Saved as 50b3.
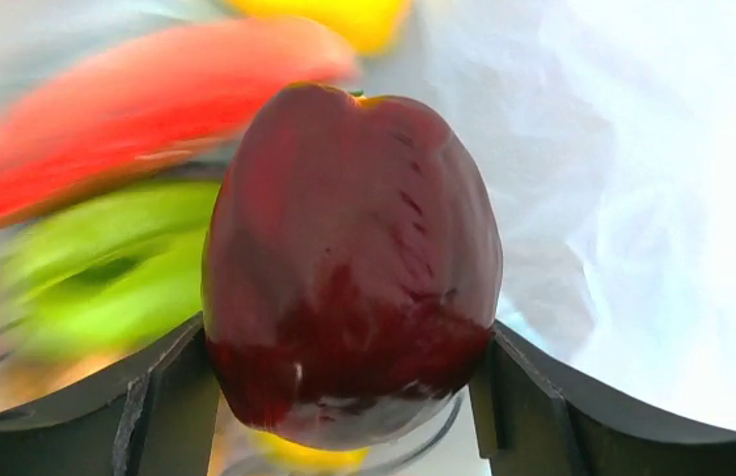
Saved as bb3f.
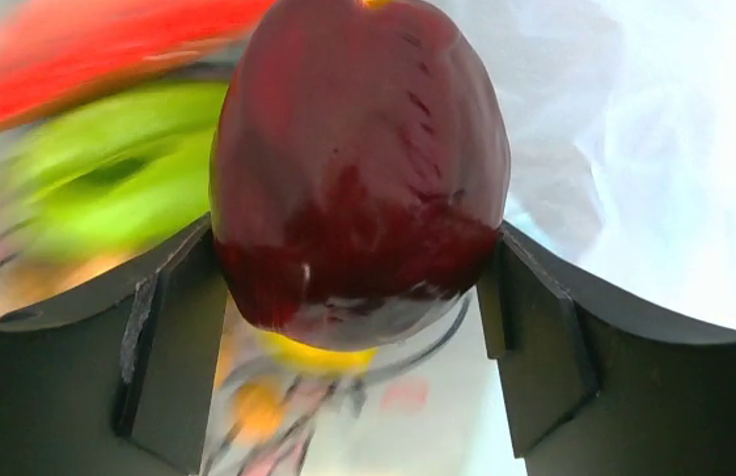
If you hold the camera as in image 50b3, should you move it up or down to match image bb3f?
down

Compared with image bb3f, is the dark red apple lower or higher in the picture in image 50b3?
lower

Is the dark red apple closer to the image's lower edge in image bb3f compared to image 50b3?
no

